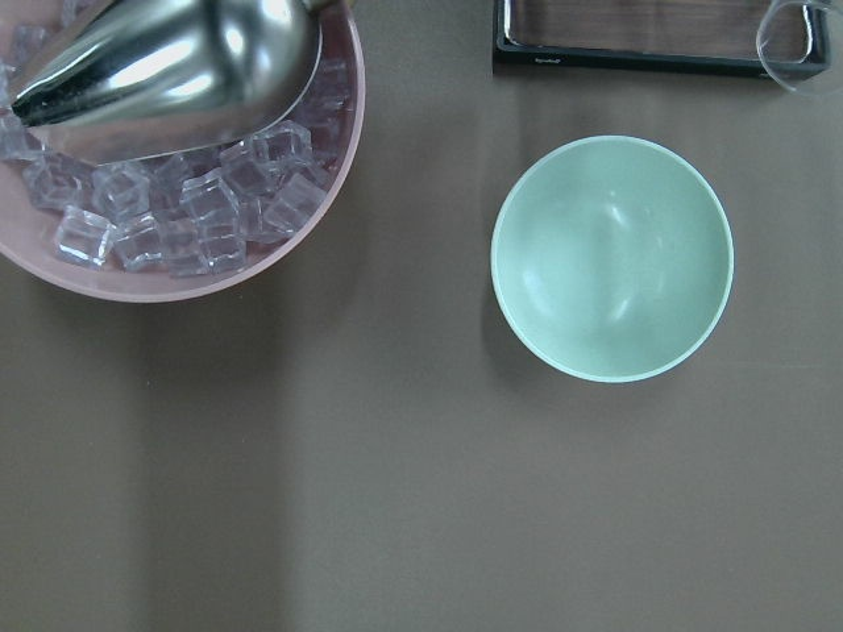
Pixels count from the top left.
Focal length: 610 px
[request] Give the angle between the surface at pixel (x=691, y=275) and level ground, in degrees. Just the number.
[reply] 61
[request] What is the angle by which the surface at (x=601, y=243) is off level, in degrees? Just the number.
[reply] 4
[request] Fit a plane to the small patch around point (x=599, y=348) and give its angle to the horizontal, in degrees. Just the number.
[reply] 61
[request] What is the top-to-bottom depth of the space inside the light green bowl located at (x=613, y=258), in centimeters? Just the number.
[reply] 4.6
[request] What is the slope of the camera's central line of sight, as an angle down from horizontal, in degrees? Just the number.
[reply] 86
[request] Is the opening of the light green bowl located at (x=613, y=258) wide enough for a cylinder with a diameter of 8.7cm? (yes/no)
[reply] yes
